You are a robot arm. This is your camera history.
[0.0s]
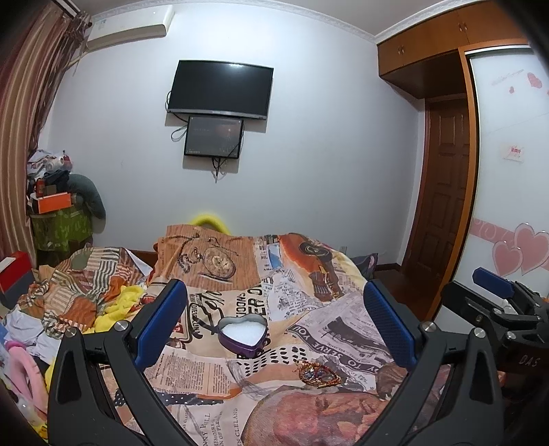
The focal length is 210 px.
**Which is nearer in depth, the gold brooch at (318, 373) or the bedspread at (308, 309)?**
The closer one is the gold brooch.

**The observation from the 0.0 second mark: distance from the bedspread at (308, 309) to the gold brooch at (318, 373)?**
Approximately 7.8 inches.

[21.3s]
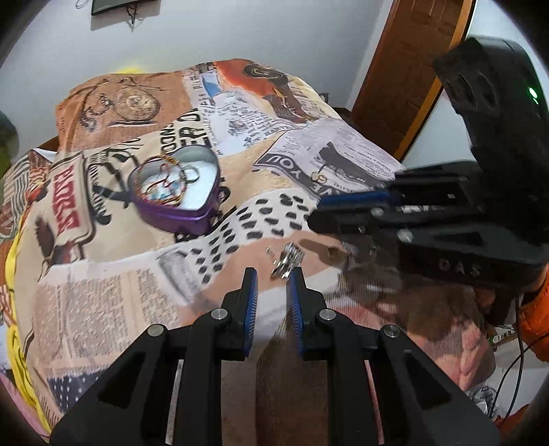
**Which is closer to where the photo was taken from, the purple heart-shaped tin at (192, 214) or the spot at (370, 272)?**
The spot at (370, 272), it seems.

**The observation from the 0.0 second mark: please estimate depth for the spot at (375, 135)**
The spot at (375, 135) sits about 67.2 inches away.

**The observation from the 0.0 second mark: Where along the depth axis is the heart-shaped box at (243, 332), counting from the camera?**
Close to 14.7 inches.

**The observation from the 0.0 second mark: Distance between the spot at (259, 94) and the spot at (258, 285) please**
It comes to 52.8 inches.

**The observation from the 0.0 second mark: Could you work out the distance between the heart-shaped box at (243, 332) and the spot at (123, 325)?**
About 14.1 inches, straight-line.

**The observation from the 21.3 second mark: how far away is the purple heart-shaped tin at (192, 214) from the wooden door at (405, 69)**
About 82.3 inches, straight-line.

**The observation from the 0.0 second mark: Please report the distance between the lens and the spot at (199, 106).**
The depth is 49.5 inches.

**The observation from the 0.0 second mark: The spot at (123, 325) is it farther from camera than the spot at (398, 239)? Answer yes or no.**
No.

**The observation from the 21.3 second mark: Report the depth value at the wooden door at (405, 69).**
Somewhere near 48.0 inches.

